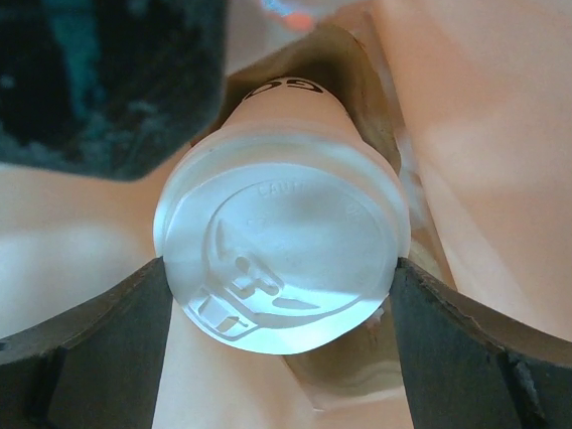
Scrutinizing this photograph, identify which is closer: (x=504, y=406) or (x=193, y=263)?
(x=504, y=406)

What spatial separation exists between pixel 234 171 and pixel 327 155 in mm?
28

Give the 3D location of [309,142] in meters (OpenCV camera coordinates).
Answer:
(0.007, -0.021, 0.127)

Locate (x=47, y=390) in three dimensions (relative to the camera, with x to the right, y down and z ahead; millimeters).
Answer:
(-37, 27, 66)

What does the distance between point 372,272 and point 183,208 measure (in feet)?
0.20

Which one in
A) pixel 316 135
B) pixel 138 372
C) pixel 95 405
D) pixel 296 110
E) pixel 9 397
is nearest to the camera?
pixel 9 397

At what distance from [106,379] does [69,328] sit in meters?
0.01

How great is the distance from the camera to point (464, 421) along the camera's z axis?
8.4 centimetres

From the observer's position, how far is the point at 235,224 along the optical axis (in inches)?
5.28

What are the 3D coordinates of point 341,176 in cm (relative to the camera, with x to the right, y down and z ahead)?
(1.6, -1.1, 12.6)

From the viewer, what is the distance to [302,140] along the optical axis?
0.13 meters

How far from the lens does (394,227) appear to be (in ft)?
0.44

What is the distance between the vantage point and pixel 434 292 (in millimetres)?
108

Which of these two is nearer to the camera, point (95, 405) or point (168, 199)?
point (95, 405)

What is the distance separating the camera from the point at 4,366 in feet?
0.19

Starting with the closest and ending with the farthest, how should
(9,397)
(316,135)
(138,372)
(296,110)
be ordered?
(9,397), (138,372), (316,135), (296,110)

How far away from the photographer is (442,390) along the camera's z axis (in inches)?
3.79

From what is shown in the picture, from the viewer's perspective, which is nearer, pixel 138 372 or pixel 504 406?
pixel 504 406

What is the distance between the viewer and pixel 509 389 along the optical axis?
0.222ft

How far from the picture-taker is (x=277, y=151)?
12.5 cm

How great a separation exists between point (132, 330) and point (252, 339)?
57mm

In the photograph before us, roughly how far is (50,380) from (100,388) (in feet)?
0.07

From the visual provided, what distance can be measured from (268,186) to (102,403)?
0.228 ft
